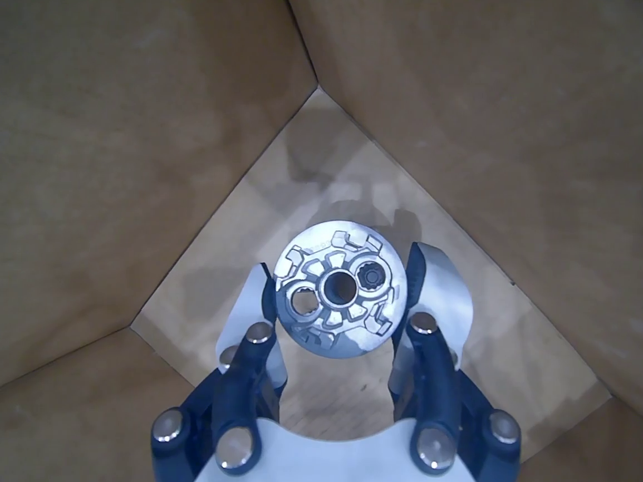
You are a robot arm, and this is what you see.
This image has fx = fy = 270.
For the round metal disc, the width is 5.2 centimeters.
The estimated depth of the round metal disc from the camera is 10.4 centimeters.
